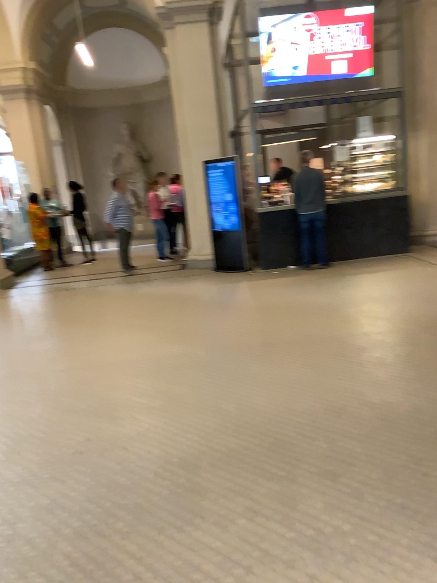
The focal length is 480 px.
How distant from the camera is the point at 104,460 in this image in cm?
272

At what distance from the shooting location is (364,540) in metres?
1.95

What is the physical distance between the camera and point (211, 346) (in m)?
4.38

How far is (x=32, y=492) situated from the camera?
8.21 feet

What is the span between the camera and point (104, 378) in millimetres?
3916

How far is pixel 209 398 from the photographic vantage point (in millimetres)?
3344

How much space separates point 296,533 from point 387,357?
203 centimetres

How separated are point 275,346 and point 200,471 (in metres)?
1.86

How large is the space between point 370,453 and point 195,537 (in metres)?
1.02

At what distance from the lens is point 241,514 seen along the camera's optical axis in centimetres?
216

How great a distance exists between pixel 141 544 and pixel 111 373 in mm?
2064

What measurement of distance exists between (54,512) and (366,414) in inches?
71.1

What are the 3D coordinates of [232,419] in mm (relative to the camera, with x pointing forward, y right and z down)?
(3027, 80, 808)

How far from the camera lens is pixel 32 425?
10.6 feet

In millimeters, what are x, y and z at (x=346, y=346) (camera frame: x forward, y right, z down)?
(4059, 1061, 472)

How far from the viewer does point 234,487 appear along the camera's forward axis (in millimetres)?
2357

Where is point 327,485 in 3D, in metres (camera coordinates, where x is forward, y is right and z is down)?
(2.30, 0.52, 0.93)
